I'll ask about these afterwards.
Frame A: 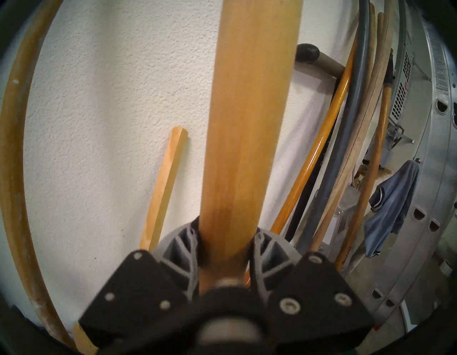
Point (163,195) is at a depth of 0.25m.
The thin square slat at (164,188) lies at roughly 0.25m from the camera.
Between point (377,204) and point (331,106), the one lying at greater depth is point (377,204).
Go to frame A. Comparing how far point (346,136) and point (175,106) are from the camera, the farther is point (346,136).
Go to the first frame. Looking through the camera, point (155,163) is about 0.28m away.
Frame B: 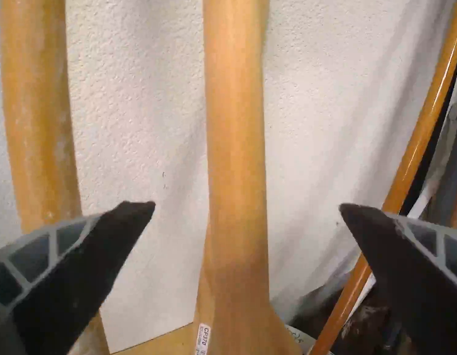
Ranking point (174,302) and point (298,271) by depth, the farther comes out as point (298,271).
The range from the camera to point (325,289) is 0.77m.
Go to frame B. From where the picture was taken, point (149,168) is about 0.32m away.
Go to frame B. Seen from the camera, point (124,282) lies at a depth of 0.40m.
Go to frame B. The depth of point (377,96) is 0.45m.
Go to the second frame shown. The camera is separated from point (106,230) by 0.09m.
